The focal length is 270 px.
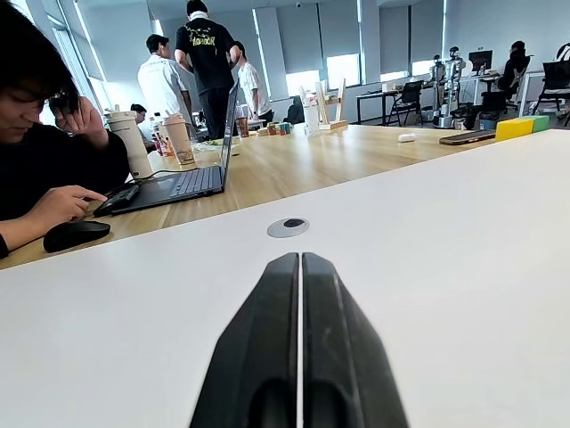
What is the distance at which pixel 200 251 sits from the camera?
1.115 ft

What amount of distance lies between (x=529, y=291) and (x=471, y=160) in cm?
35.4

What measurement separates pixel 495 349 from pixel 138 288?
0.32 metres

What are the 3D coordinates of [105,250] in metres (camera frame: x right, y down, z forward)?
(-0.266, 0.024, 0.385)

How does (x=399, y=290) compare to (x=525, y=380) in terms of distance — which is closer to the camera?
(x=525, y=380)

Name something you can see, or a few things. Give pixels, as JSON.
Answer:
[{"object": "laptop", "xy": [178, 184]}]

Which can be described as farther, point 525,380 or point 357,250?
point 357,250

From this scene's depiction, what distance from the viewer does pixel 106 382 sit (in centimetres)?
19.2

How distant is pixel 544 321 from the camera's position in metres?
0.18

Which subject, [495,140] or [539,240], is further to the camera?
[495,140]

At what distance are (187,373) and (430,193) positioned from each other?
0.37 meters

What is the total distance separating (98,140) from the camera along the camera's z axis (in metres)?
0.72

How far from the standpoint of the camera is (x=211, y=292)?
0.26m

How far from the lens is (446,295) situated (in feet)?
0.71

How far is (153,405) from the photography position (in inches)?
6.78

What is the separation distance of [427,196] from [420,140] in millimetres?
430

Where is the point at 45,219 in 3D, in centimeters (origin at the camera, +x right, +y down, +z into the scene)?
(-47.5, -2.7, 51.8)

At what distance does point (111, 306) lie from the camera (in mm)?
268
